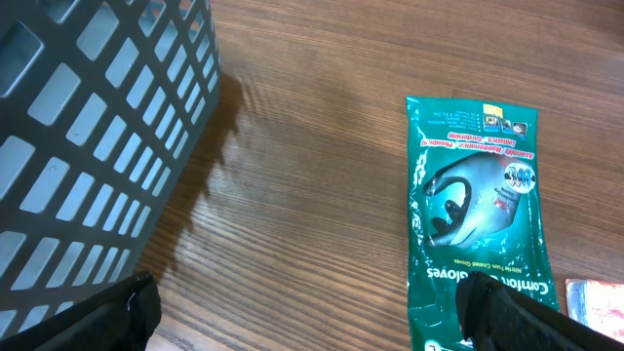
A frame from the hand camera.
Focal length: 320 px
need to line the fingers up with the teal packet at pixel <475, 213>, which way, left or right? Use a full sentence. The lateral correction needed for the teal packet at pixel <475, 213> is to the right.
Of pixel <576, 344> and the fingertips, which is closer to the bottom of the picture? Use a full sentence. Pixel <576, 344> is closer to the bottom edge than the fingertips.
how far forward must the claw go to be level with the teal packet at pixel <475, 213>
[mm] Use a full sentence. The along-axis distance from the fingertips to the teal packet at pixel <475, 213> works out to 182 millimetres.
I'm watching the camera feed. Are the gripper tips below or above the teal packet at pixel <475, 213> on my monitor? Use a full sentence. The gripper tips appear below the teal packet at pixel <475, 213> in the image.
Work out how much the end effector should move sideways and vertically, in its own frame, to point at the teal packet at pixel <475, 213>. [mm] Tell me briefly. You'd move 154 millimetres to the right and 89 millimetres down.
